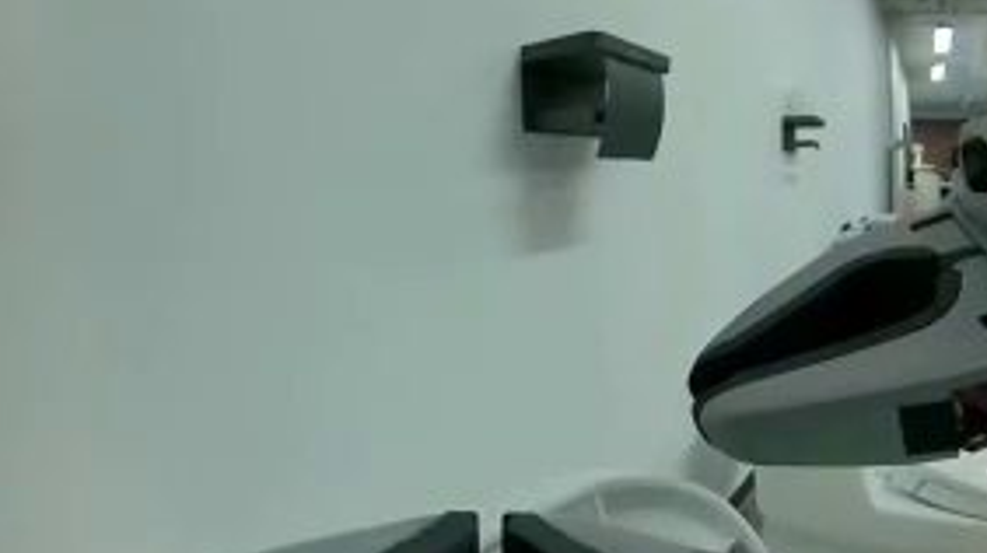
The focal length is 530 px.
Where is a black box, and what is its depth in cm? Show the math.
Location: (596, 92)
Endpoints: (593, 33), (593, 138)
Span in the image = 138 - 33 = 105 px
Real span: about 10.9 cm
Depth = focal length * real span / span in the image = 530 * 10.9 / 105 = 55.0 cm
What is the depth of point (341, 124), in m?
0.437
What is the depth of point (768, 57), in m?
1.231
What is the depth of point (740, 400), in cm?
14.6
